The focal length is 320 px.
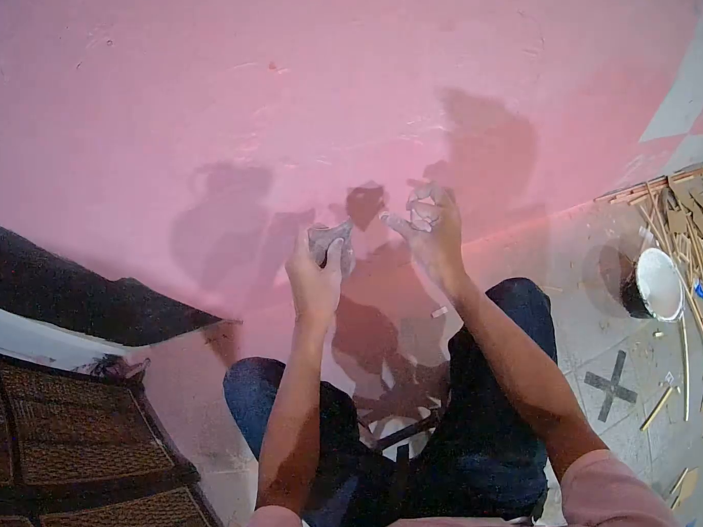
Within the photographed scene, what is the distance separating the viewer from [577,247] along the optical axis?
43.10 inches

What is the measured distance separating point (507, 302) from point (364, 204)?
1.389 ft

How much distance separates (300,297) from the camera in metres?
0.431

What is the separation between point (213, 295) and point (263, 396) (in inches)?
24.91

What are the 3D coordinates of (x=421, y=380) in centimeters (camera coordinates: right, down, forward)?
(24.9, 41.2, 103.4)

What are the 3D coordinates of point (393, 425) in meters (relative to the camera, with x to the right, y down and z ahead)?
(0.148, 0.560, 0.981)

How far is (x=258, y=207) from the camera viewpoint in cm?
67.6

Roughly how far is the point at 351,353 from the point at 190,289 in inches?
23.57

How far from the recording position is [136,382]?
118.0cm

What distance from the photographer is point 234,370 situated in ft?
1.637

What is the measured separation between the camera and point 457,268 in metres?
0.408

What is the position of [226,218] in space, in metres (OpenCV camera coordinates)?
(-0.283, -0.103, 0.668)

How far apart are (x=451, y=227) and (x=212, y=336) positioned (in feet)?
3.697

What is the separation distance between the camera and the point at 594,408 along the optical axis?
0.813 meters

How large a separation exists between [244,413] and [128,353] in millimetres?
1314

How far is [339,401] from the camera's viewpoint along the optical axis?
0.748 metres

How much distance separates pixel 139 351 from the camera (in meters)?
1.319
